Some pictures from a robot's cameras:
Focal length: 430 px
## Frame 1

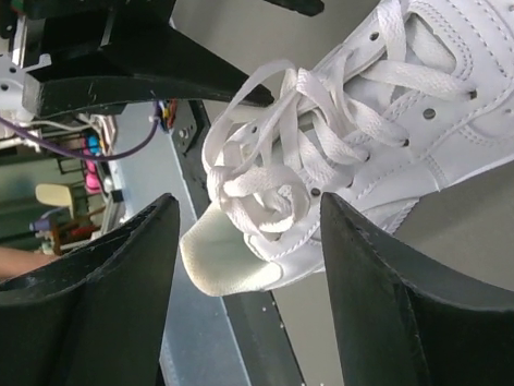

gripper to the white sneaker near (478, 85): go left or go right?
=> right
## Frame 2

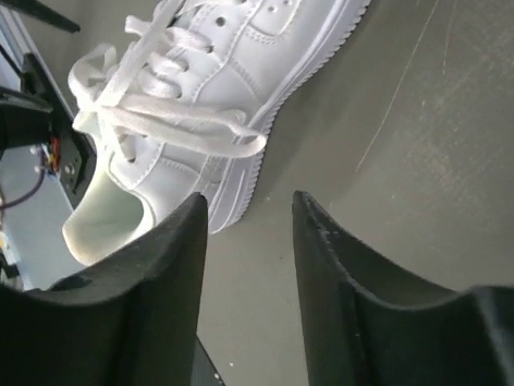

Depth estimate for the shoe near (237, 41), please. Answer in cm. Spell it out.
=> nineteen centimetres
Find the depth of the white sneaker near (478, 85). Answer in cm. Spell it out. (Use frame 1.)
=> thirteen centimetres
